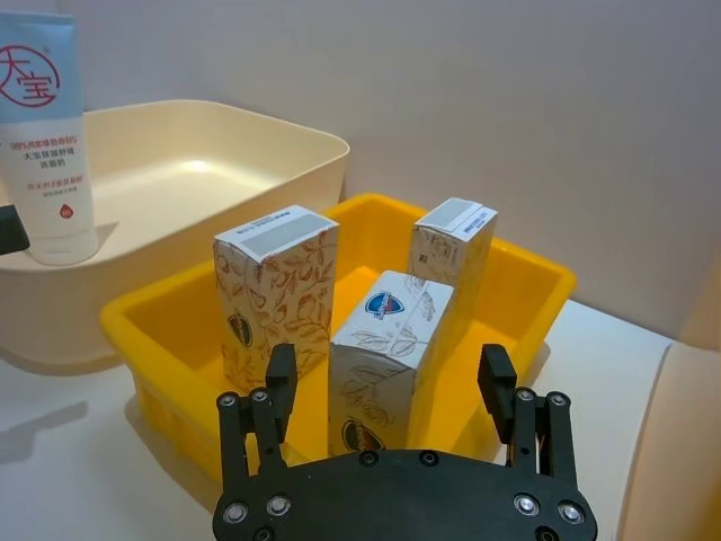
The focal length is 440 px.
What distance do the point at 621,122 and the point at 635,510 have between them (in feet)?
0.89

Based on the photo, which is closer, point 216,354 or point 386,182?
point 216,354

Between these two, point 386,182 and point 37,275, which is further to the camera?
point 386,182

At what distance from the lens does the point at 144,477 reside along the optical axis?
21.8 centimetres

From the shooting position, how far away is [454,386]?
0.29 metres

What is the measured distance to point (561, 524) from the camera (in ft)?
0.34

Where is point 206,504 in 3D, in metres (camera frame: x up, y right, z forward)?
(-0.112, -0.075, 0.211)

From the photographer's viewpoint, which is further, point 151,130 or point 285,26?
point 151,130

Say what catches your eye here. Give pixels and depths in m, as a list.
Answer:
- blue-marked carton [389,339]: 0.168 m

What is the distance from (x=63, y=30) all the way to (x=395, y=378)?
0.33m

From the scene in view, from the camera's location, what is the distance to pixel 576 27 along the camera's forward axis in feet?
1.08

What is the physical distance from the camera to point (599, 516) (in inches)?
9.16

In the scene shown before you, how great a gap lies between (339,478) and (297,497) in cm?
1.2

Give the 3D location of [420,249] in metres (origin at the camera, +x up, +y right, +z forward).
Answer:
(0.013, 0.035, 0.270)

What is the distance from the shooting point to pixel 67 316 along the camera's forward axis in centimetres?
23.8

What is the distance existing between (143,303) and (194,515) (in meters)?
0.10

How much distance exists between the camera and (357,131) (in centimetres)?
46.4

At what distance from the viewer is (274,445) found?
0.13 metres
